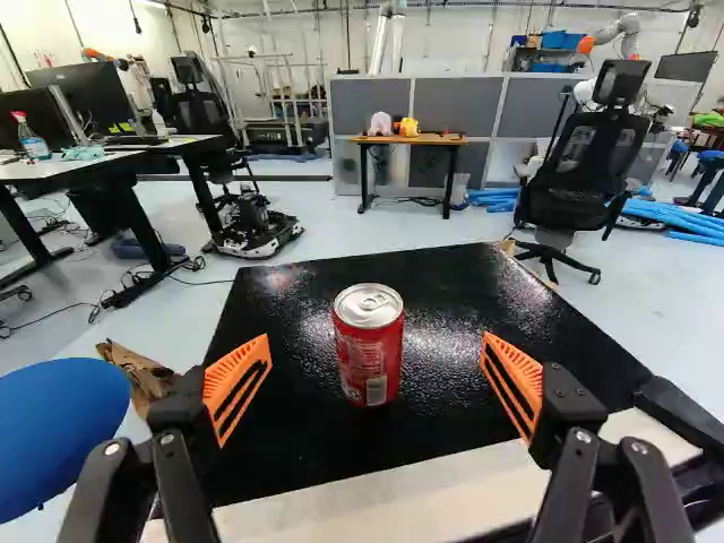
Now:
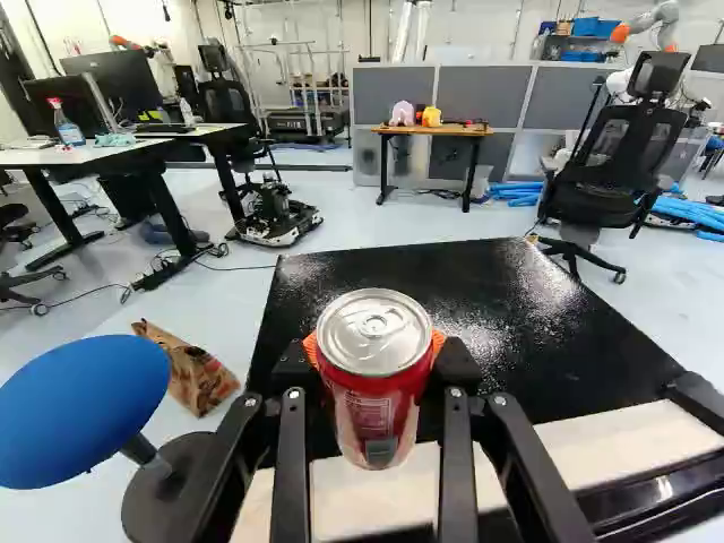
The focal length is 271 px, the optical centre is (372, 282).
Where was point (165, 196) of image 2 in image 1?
[136, 209]
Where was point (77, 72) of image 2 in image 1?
[43, 85]
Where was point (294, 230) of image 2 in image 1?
[274, 241]
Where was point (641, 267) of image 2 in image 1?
[615, 268]
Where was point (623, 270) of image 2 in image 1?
[598, 271]
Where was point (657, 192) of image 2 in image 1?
[627, 195]
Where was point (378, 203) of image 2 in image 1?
[359, 211]
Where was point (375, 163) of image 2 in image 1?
[355, 172]
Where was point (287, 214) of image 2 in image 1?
[267, 225]
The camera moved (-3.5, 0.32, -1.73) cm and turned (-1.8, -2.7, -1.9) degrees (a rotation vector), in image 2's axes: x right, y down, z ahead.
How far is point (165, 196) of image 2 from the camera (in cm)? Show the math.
Same point in image 1: (136, 209)
Lens distortion: small
Corrected for the turn = (136, 209) rotated by (1.8, 2.7, 1.9) degrees = (158, 195)
Shift in x = 158 - 165 = -7 px, too small to triangulate
Depth ~ 160.1 cm
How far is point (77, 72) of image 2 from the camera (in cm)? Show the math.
Same point in image 1: (43, 85)
Lens distortion: too large to triangulate
Depth ~ 139.2 cm
